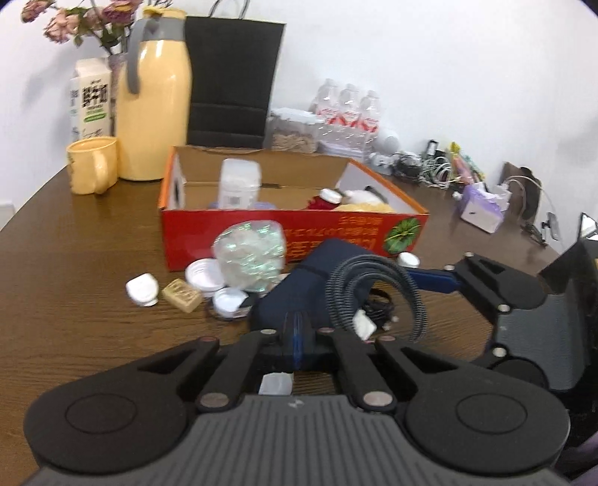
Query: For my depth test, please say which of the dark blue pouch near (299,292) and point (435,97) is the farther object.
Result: point (435,97)
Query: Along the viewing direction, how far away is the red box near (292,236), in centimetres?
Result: approx. 28.6 cm
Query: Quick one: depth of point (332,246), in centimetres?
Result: approx. 28.2 cm
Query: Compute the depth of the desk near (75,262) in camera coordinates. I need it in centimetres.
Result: approx. 23.8 cm
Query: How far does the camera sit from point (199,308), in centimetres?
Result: approx. 23.4 cm
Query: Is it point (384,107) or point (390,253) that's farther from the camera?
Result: point (384,107)
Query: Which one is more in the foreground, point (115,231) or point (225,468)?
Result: point (225,468)
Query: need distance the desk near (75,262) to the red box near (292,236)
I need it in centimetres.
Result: approx. 24.7 cm
